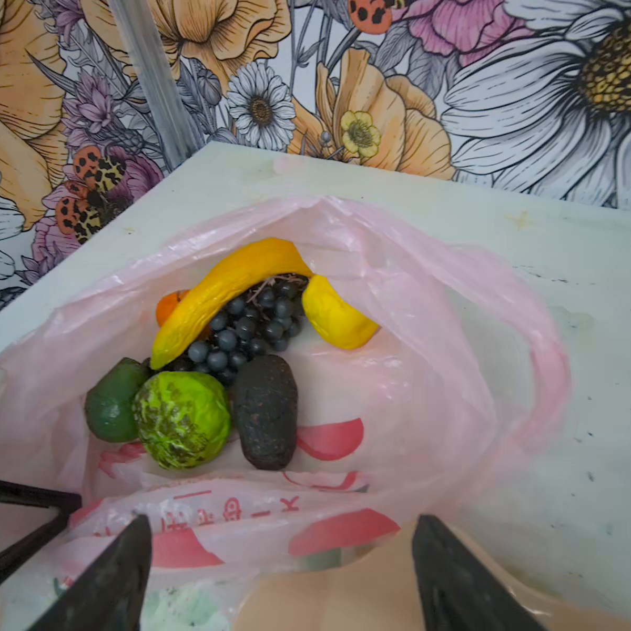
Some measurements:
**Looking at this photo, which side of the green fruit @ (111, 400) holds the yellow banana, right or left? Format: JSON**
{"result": "right"}

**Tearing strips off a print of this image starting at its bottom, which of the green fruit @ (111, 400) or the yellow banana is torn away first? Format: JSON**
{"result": "the green fruit"}

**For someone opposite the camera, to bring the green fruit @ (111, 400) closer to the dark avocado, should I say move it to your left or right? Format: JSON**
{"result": "left"}

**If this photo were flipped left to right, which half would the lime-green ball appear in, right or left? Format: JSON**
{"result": "right"}

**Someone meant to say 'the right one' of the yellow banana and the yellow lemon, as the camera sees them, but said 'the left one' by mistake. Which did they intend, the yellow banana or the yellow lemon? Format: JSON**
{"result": "the yellow lemon"}

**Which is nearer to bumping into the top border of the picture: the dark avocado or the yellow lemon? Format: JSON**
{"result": "the yellow lemon"}

